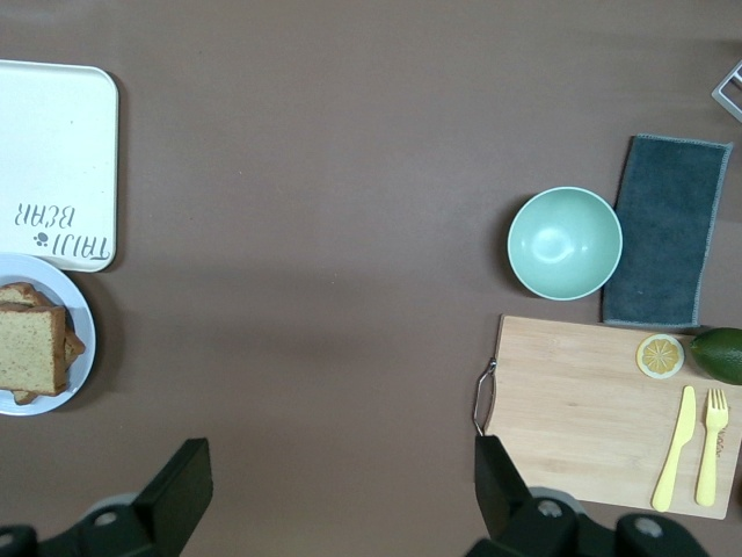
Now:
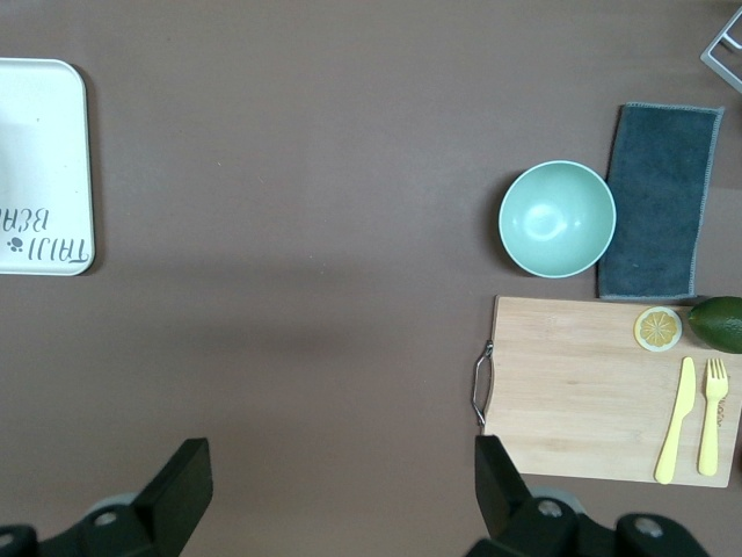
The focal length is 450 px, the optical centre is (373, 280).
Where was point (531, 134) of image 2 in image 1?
[543, 159]
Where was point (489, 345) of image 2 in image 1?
[493, 362]
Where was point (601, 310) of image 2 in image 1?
[604, 334]
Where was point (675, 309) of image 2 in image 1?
[678, 337]
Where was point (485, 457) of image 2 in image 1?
on the gripper
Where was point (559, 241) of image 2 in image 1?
[566, 265]
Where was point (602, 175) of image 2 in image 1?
[610, 203]
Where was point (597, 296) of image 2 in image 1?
[601, 320]
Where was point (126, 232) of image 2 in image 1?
[147, 233]
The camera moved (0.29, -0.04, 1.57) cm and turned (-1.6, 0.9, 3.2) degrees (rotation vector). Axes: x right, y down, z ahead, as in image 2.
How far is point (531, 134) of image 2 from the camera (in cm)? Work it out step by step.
Match in image 1: (543, 159)
Lens distortion: small
Without the rotation = (543, 159) rotated by (1.6, -0.9, -3.2) degrees = (529, 137)
Disparity in y = 137 - 134 = 3 px, too small to triangulate
Estimated depth ≈ 54.9 cm
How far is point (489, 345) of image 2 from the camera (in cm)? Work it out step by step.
Match in image 1: (493, 362)
Lens distortion: small
Without the rotation = (493, 362) rotated by (1.6, -0.9, -3.2) degrees = (489, 342)
Disparity in y = 342 - 345 = -3 px, too small to triangulate
Estimated depth ≈ 57.5 cm
